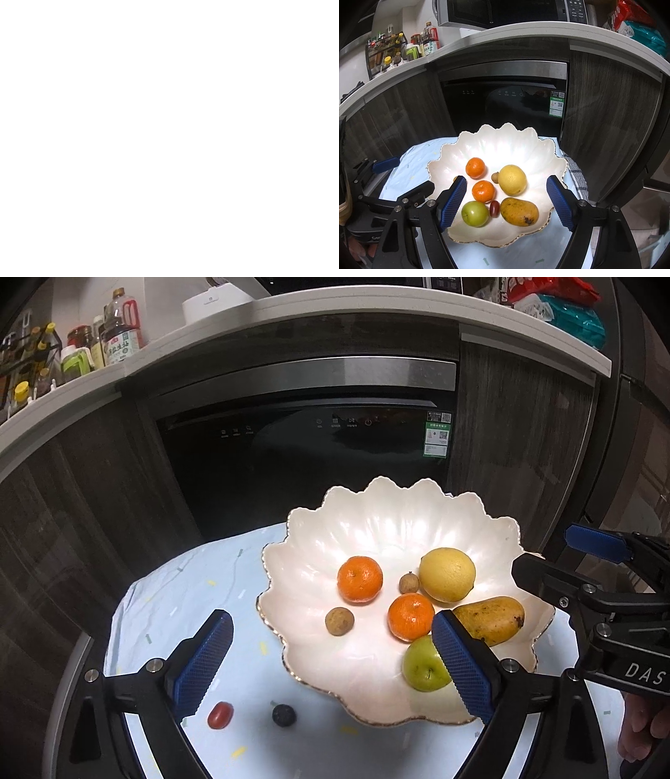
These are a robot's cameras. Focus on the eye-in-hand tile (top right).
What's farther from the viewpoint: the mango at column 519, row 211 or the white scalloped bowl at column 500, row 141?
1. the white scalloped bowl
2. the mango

1

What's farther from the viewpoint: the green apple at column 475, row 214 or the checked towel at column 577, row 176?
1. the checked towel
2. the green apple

1

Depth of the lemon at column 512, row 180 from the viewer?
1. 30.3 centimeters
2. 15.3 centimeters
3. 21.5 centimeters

3

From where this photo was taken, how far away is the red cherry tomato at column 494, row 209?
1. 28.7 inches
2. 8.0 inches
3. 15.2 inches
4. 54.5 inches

2

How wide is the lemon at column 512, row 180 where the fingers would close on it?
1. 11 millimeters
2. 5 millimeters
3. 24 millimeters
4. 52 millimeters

4

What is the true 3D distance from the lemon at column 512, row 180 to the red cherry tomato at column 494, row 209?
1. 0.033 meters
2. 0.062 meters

2

